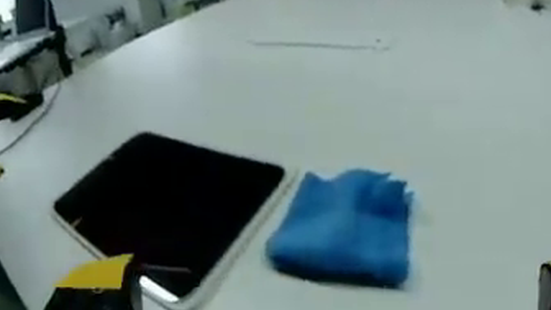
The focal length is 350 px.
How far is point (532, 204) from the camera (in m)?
0.234
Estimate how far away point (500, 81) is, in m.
0.423
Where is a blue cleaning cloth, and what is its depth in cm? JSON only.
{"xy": [343, 230], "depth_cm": 22.0}
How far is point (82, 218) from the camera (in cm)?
26.1
